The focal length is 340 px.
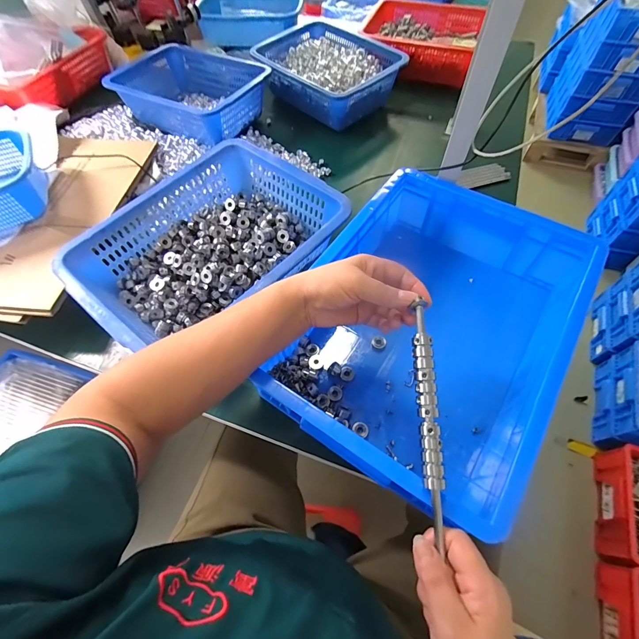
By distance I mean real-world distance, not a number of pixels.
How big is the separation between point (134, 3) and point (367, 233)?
934 millimetres

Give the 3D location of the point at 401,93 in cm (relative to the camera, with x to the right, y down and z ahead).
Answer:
(20.0, -55.4, 82.6)

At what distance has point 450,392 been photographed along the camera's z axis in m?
0.444

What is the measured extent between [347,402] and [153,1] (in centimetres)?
123.9

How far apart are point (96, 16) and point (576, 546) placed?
77.03 inches

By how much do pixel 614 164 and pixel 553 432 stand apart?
1360 mm

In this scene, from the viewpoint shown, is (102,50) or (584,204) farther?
(584,204)

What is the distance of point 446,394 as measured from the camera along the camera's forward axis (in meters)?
0.444

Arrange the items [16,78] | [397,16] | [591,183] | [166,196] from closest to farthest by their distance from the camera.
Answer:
[166,196], [16,78], [397,16], [591,183]

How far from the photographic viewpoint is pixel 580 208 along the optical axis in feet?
6.336

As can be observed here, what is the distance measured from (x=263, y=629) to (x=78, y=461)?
16.3 cm

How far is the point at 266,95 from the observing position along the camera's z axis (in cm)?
83.3

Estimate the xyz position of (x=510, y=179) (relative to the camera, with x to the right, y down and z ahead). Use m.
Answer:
(0.381, -0.279, 0.672)

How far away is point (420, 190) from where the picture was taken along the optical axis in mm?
534

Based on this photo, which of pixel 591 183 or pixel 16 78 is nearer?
pixel 16 78

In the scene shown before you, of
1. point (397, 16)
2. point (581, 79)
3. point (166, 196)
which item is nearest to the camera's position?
point (166, 196)

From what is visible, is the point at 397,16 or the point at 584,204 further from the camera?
the point at 584,204

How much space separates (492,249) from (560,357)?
0.750 feet

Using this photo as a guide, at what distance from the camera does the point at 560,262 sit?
1.602ft

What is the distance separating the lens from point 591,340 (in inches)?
51.21

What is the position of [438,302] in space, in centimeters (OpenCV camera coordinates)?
(18.6, -2.7, 52.6)

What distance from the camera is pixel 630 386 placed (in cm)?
104.8

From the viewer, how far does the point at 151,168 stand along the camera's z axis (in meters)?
0.661
